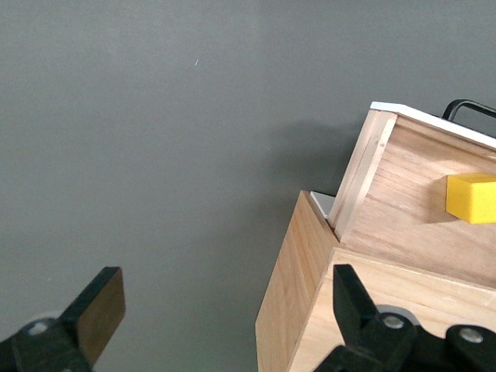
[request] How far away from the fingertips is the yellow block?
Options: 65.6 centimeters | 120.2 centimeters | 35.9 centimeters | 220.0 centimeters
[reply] 35.9 centimeters
